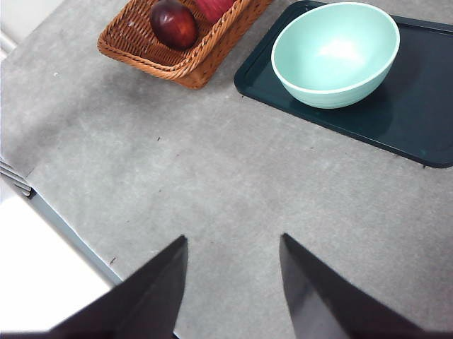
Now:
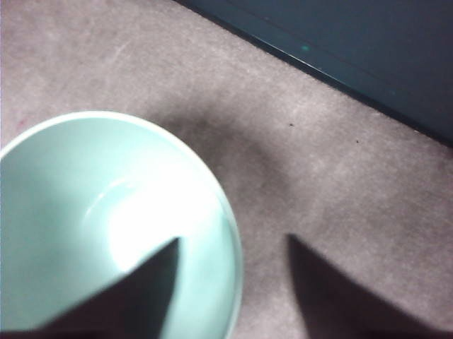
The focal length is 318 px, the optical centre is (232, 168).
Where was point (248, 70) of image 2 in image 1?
[290, 126]
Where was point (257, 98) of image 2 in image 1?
[295, 137]
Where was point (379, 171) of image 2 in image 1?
[357, 166]
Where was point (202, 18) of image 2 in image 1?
[269, 105]
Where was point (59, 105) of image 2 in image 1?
[197, 146]
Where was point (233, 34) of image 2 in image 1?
[283, 111]
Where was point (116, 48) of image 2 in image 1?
[227, 120]
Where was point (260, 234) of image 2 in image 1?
[295, 199]
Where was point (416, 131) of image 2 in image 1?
[376, 147]
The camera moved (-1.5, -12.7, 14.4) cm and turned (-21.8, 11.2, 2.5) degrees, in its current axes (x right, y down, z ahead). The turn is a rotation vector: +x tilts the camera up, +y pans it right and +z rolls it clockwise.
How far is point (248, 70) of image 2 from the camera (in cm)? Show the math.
Same point in image 1: (290, 126)
Lens distortion: small
Without the rotation = (290, 126) rotated by (21.8, -11.2, -2.5) degrees = (225, -10)
Parallax in y = -10 - 70 = -80 px
Pixels from centre = -10 - 168 = -178 px
Depth = (focal length · move down - pixels from centre · move ahead) / parallax = (318 · (-12.7) - (-178) · 14.4) / (-80) = (-4038.6 - (-2563.2)) / (-80) = -1475.4 / (-80) = 18.4 cm
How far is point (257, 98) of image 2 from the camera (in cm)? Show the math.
Same point in image 1: (295, 137)
Lens distortion: small
Without the rotation = (295, 137) rotated by (21.8, -11.2, -2.5) degrees = (231, 3)
Parallax in y = 3 - 98 = -95 px
Pixels from centre = 3 - 168 = -165 px
Depth = (focal length · move down - pixels from centre · move ahead) / parallax = (318 · (-12.7) - (-165) · 14.4) / (-95) = (-4038.6 - (-2376)) / (-95) = -1662.6 / (-95) = 17.5 cm
